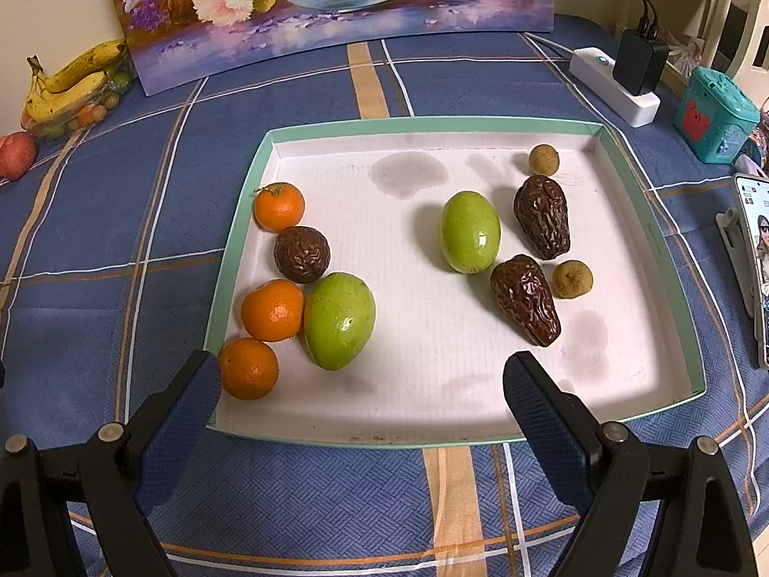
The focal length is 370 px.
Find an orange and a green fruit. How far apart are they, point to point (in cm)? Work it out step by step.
Orange: at (248, 365), depth ≈ 18.7 cm
Green fruit: at (339, 310), depth ≈ 19.3 cm
Difference in the image plane ≈ 5.7 cm
Depth difference = 19.3 − 18.7 = 0.6 cm
Straight-line distance = √(difference in the image plane² + depth difference²) = √(5.7² + 0.6²) = 5.7 cm
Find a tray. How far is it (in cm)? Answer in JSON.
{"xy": [376, 184], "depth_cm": 28.0}
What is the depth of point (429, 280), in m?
0.231
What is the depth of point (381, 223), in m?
0.259
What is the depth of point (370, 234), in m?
0.255
